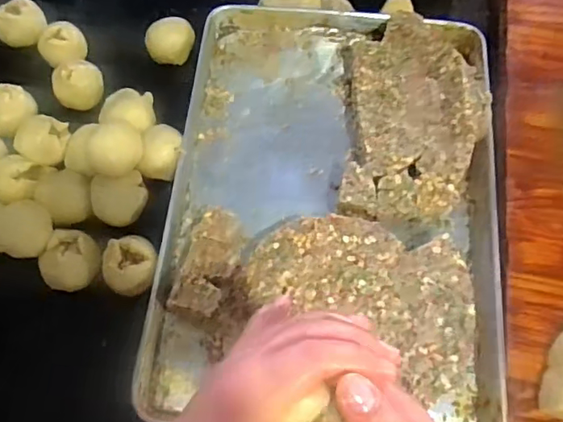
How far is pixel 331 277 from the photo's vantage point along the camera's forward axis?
2.147 ft

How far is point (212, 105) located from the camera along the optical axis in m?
0.784

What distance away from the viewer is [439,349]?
0.628 m

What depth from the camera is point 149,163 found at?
2.302 ft

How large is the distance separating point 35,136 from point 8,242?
15.8cm

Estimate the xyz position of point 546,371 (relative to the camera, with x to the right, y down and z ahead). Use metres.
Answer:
(0.284, 0.175, 0.647)

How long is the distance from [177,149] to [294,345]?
47.9cm

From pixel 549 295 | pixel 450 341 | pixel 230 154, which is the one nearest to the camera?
pixel 450 341

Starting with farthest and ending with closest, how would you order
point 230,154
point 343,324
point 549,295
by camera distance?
point 230,154
point 549,295
point 343,324

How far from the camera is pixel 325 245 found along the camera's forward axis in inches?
26.25

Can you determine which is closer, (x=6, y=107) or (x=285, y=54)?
(x=6, y=107)

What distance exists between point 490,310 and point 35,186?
585 millimetres

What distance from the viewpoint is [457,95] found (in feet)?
2.486

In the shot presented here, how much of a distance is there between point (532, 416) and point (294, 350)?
0.463 meters

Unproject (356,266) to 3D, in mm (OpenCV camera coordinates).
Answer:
(86, 65, 661)

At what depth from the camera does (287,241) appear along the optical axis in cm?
66.4

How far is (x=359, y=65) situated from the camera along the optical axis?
2.550ft

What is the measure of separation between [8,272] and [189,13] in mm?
518

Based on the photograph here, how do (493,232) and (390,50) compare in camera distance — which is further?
(390,50)

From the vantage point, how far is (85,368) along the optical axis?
72.4cm

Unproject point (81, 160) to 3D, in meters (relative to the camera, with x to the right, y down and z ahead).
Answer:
(-0.269, -0.068, 0.690)

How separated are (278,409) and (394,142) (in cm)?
52.4

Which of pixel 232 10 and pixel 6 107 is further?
pixel 232 10
